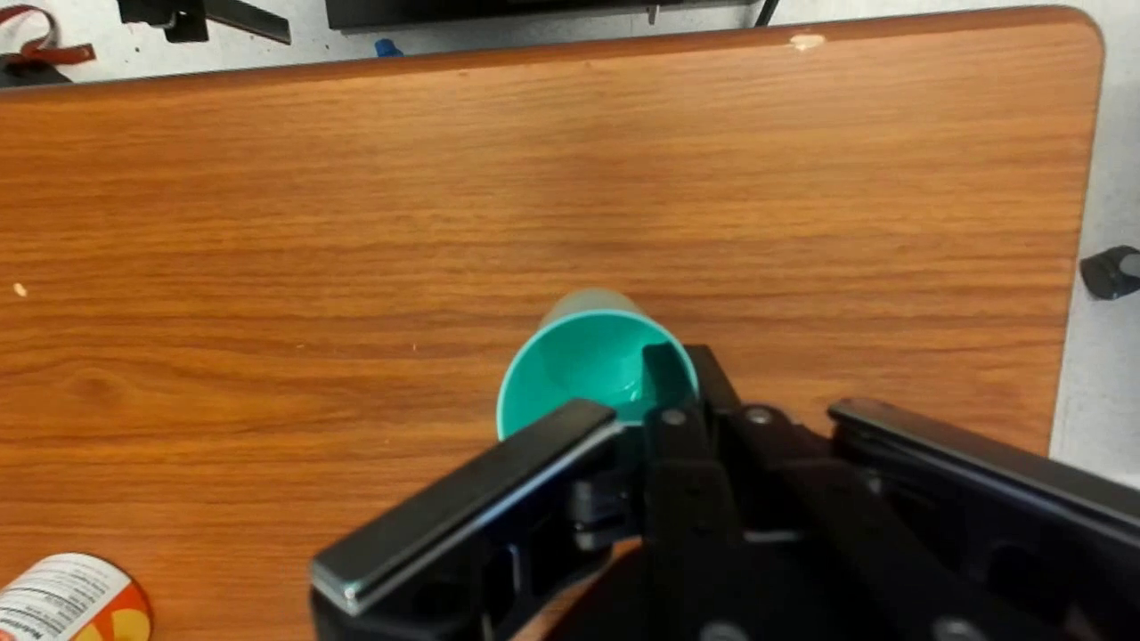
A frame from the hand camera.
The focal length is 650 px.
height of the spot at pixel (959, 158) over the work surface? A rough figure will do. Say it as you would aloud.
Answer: Zero centimetres
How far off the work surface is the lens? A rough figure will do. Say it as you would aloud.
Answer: Twenty-five centimetres
